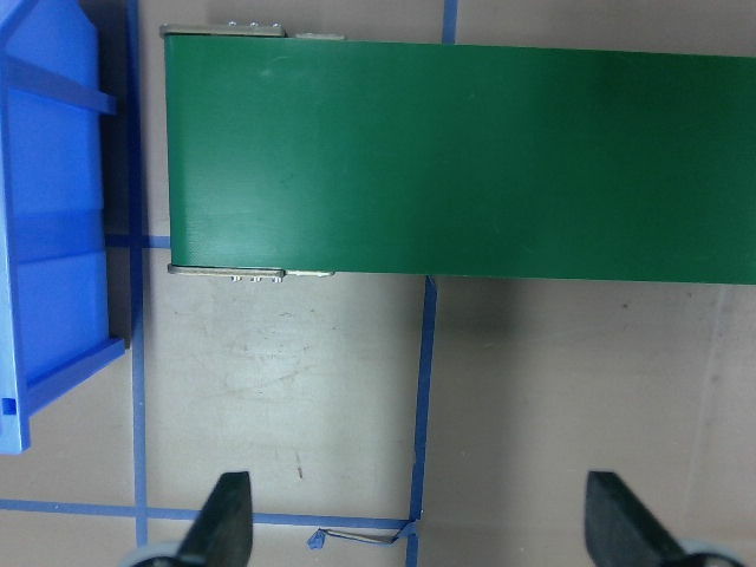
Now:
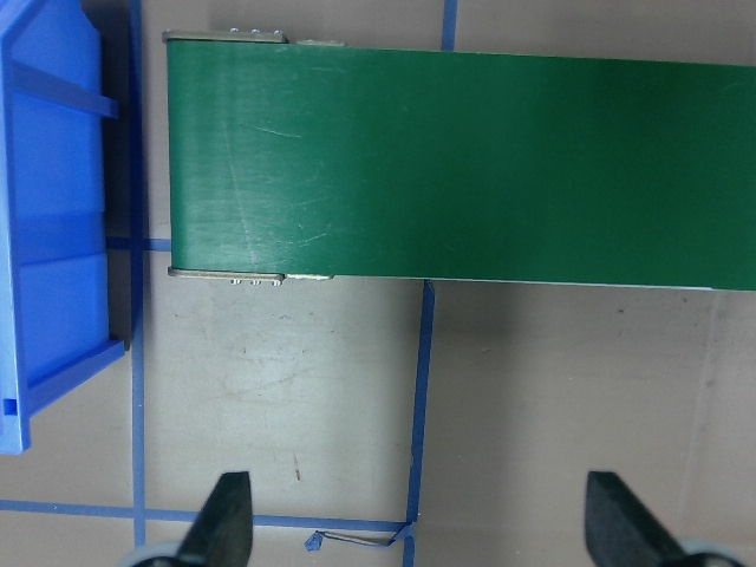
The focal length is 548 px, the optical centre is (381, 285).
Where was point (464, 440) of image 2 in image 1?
[467, 436]
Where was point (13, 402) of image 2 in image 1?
[12, 401]
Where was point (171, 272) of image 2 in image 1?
[171, 269]
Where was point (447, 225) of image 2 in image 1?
[448, 220]
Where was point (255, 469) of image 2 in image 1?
[257, 467]
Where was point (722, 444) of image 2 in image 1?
[727, 440]
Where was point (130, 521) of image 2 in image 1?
[132, 520]
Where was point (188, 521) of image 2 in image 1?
[189, 520]
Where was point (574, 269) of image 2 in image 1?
[578, 264]
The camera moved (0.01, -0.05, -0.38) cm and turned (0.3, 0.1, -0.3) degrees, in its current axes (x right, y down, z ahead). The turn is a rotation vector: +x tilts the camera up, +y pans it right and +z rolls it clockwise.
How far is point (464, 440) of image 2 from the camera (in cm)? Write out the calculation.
Match in image 1: (467, 436)
Lens distortion: small
With the camera's turn undone = (467, 436) rotated by (-0.3, -0.1, 0.3) degrees = (465, 439)
Disparity in x = 465 - 464 = 1 px, too small to triangulate
Depth by eye ≈ 47.2 cm
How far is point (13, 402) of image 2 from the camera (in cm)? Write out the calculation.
Match in image 1: (12, 401)
Lens distortion: small
With the camera's turn undone = (12, 401) rotated by (-0.3, -0.1, 0.3) degrees = (10, 402)
Disparity in x = 10 - 13 = -3 px, too small to triangulate
Depth by eye ≈ 31.6 cm
